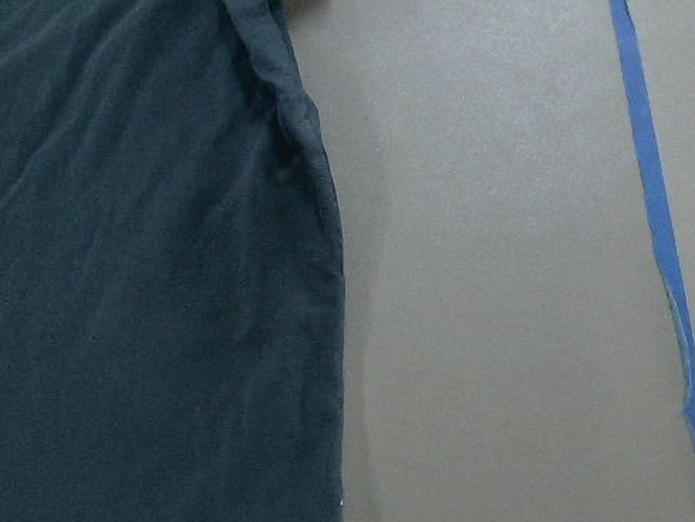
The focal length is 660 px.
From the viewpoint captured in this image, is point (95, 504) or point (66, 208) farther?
point (66, 208)

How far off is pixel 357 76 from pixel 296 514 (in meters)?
0.211

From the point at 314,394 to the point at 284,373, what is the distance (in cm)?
1.7

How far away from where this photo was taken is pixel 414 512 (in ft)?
0.873

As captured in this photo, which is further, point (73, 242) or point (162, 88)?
point (162, 88)

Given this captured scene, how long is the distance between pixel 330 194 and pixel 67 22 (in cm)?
16.7

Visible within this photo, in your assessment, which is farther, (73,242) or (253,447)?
(73,242)

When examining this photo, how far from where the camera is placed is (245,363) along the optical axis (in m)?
0.293

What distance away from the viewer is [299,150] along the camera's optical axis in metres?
0.322

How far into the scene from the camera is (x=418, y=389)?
0.924ft

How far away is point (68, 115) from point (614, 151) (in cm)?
26.3

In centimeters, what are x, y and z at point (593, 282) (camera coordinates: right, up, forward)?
(10.8, -0.9, 28.4)

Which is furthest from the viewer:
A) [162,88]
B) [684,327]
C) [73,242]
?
[162,88]

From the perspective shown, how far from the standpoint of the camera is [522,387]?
275mm

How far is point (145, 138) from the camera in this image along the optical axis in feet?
1.068

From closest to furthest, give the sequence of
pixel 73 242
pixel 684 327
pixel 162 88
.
pixel 684 327
pixel 73 242
pixel 162 88

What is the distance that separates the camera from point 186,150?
0.324m

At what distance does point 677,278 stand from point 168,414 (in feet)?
0.752

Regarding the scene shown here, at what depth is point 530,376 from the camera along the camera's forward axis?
27.6cm

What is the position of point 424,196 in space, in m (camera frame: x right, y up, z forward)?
(0.036, 0.030, 0.309)

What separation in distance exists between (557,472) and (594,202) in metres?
0.120

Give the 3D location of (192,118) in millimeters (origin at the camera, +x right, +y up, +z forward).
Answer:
(-77, 70, 329)

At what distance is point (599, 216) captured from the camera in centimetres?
29.3
